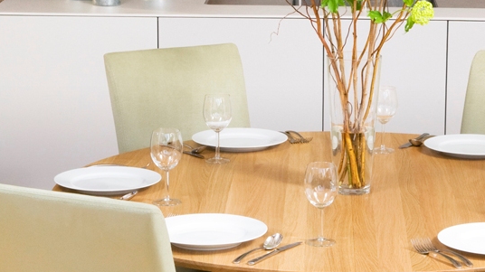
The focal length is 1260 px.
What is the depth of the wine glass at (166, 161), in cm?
278.3
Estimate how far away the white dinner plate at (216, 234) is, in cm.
254.3
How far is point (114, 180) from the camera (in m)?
2.895
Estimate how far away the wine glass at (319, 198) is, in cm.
258.8
